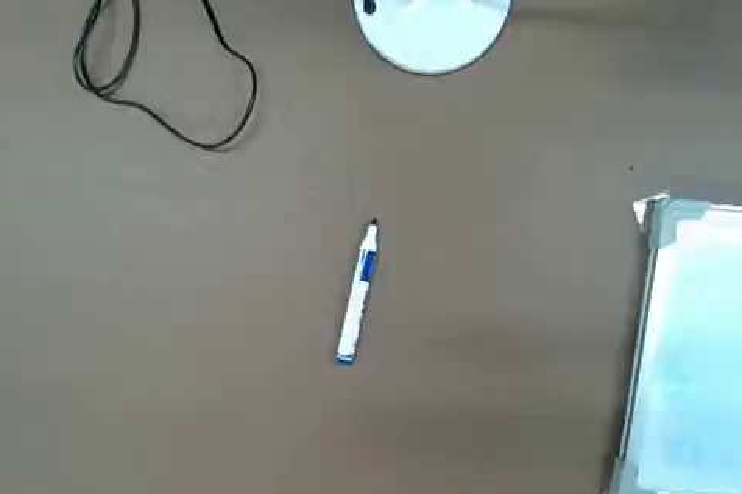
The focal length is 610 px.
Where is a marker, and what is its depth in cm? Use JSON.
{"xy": [368, 247], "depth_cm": 54.9}
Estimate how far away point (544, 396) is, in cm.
57.9
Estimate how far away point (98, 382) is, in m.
0.57
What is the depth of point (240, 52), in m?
0.54
